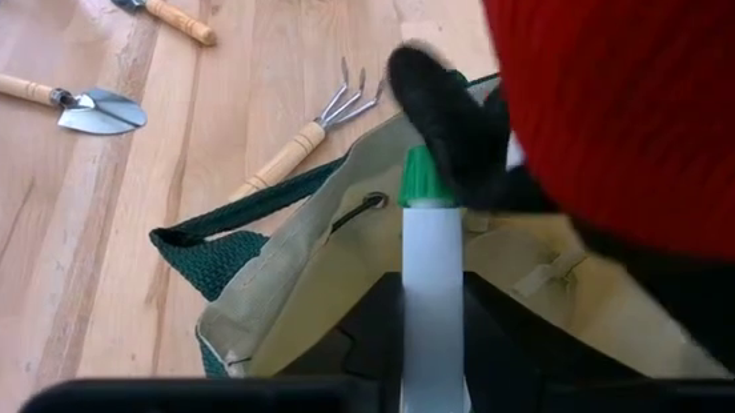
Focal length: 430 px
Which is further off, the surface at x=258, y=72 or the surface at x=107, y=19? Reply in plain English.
Of the surface at x=258, y=72 and the surface at x=107, y=19, the one sitting further away is the surface at x=107, y=19.
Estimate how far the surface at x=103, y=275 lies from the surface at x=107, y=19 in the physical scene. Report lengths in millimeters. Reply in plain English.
The vector from the surface at x=107, y=19 to the surface at x=103, y=275 has a length of 304 mm.
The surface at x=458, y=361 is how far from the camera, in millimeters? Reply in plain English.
The z-distance from the camera to the surface at x=458, y=361 is 92 mm.
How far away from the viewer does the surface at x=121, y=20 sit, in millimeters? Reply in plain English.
The picture puts the surface at x=121, y=20 at a depth of 452 mm.
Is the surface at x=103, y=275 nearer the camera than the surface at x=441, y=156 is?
no
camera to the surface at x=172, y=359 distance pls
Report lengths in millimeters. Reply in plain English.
Seen from the camera, the surface at x=172, y=359 lies at a depth of 260 mm.
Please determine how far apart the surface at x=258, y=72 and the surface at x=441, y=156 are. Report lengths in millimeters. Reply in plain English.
The segment joining the surface at x=258, y=72 and the surface at x=441, y=156 has a length of 337 mm.
